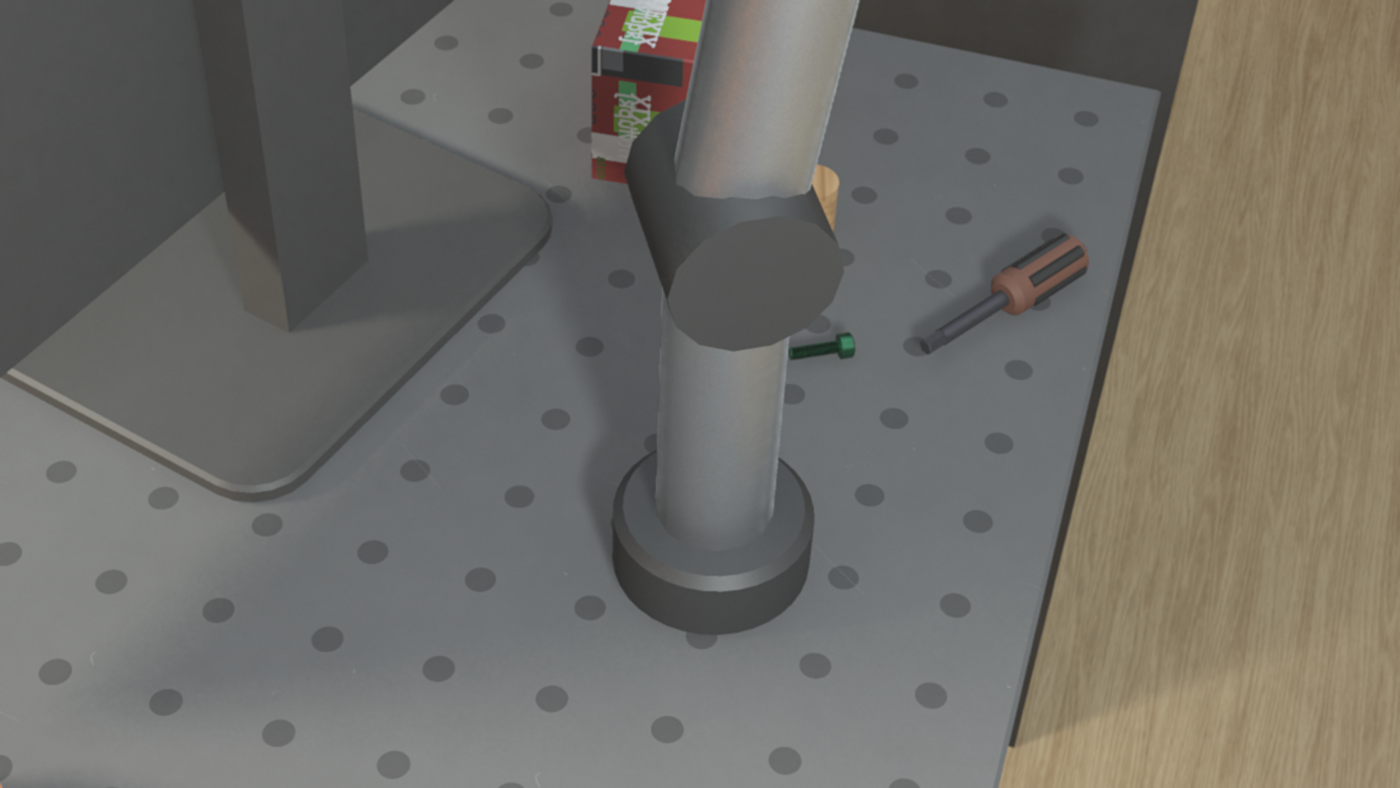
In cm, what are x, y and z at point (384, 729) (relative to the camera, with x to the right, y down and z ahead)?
(-11.7, 12.4, 80.2)

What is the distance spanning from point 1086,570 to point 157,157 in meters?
1.385

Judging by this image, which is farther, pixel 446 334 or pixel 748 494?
pixel 446 334

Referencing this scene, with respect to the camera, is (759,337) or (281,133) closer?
(759,337)

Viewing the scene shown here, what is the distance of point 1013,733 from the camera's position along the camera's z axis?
6.275ft

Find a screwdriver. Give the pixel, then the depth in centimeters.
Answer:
(1020,286), 95.1 centimeters

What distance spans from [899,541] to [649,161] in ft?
0.735

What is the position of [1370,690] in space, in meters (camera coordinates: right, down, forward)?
(0.616, 0.272, 1.985)

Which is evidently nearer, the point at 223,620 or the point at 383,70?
the point at 223,620

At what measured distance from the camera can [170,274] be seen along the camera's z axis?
0.951 m

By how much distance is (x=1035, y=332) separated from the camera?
96.0 centimetres

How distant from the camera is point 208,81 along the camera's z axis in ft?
2.776

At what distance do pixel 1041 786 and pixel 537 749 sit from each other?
46.41 inches

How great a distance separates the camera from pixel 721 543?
81.9cm

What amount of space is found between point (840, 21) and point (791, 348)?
0.296 m

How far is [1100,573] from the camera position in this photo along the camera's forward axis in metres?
2.069

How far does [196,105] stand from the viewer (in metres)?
0.850

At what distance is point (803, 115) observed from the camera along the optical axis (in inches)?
26.57
